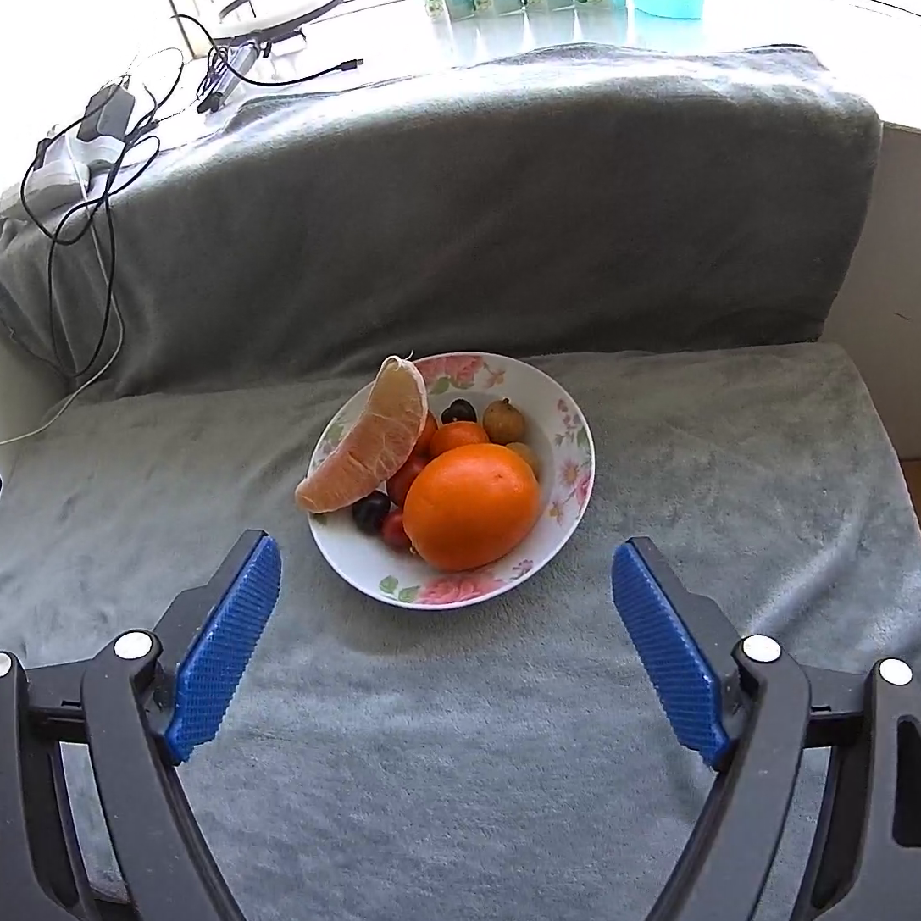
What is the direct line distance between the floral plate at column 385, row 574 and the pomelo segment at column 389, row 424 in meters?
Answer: 0.085
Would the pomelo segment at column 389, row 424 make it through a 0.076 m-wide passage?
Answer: yes
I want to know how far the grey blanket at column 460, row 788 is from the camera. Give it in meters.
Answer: 0.213
